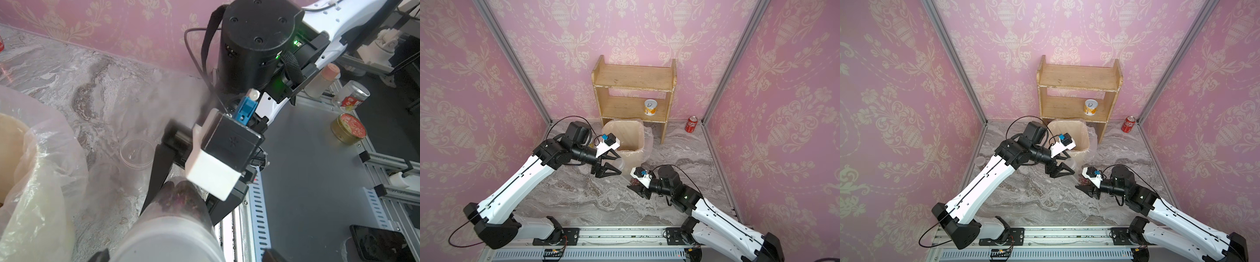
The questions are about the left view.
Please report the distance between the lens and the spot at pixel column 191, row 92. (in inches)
The z-distance from the camera to the spot at pixel column 191, row 92 is 25.8 in.
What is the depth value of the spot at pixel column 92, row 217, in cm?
The spot at pixel column 92, row 217 is at a depth of 36.8 cm.
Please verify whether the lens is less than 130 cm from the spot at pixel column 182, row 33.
yes
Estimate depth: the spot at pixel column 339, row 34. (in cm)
The camera is separated from the spot at pixel column 339, row 34 by 32.6 cm.
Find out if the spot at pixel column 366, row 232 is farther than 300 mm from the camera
yes
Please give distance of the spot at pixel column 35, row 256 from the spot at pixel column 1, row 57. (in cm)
The distance separating the spot at pixel column 35, row 256 and the spot at pixel column 1, row 57 is roughly 60.6 cm.
